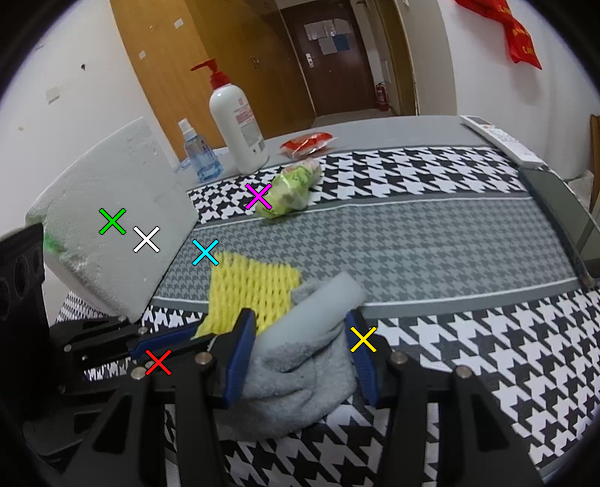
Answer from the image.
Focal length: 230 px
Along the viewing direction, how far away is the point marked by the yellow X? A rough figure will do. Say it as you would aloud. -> nine centimetres
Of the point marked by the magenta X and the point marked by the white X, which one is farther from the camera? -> the point marked by the magenta X
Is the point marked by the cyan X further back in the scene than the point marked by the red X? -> yes
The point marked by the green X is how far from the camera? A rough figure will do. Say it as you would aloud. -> sixteen centimetres
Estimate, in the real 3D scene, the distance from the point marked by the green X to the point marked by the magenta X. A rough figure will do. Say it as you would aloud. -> seventeen centimetres
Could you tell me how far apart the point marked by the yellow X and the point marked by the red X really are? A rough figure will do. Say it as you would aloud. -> eleven centimetres
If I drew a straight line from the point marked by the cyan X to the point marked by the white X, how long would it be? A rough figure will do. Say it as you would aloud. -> seven centimetres
